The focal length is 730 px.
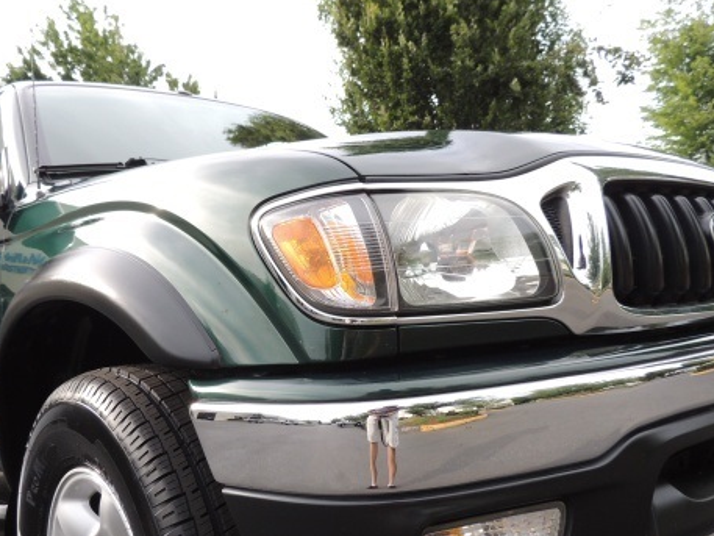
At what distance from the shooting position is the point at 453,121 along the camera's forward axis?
12.1 m

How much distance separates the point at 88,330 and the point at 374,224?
90 cm

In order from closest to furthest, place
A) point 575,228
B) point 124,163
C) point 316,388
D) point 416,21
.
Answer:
point 316,388 < point 575,228 < point 124,163 < point 416,21

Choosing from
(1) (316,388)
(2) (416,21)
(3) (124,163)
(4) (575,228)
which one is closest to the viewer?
(1) (316,388)

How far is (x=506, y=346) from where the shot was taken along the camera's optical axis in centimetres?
123

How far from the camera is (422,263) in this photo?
4.01 feet

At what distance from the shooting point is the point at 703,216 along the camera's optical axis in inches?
66.5

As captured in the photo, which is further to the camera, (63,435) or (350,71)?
(350,71)

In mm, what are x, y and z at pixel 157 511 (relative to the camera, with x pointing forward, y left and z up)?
(1188, 333, -406)

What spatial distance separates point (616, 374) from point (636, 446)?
0.11 m

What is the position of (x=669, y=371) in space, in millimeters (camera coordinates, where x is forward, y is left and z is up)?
(1240, -511, -170)

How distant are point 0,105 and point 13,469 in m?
1.25

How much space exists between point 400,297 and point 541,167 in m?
0.42

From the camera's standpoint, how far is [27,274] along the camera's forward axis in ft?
5.90

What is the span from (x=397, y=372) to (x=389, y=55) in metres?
11.2

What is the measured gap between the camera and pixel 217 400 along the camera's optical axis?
1135 millimetres

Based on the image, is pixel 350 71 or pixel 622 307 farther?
pixel 350 71

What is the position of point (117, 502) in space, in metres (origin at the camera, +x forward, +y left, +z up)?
(1.32, 0.44, -0.43)

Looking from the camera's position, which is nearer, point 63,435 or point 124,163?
point 63,435

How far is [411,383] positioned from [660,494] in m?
0.51

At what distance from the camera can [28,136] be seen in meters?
2.17

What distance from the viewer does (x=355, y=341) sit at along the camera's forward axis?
1127 mm

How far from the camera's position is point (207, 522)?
1.18 metres
